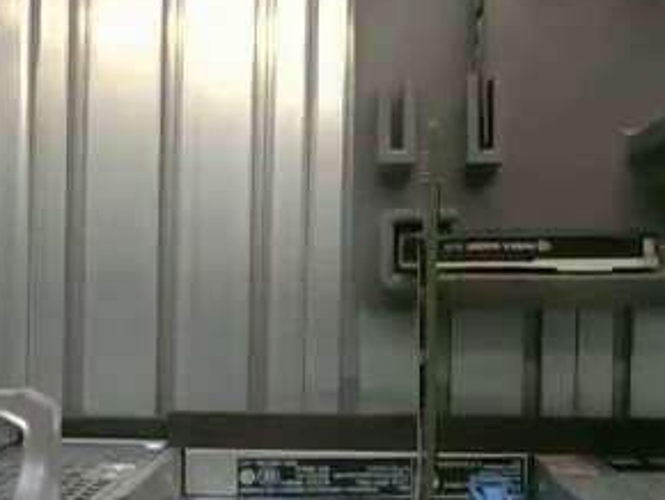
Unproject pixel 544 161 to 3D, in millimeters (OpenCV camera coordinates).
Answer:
(91, -37, 385)

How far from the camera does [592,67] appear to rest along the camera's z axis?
0.388m

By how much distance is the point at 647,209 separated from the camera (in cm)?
38.4

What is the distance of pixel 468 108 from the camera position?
1.213 feet

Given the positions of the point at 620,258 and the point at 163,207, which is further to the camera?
the point at 163,207

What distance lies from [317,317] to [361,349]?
23 mm

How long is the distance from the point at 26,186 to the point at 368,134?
0.484ft

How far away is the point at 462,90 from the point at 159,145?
0.131 m

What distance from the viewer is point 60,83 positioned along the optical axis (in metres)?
0.400

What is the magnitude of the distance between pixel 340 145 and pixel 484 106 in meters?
0.065

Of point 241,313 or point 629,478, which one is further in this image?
point 241,313

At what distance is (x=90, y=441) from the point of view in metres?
0.383

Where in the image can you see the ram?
(429,342)

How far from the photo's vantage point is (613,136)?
0.386 metres

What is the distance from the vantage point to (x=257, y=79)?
0.398 metres

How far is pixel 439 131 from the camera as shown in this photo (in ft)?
1.266

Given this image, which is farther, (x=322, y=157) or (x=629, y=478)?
(x=322, y=157)

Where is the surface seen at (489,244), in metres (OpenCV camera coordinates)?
(0.055, -0.002, 0.313)
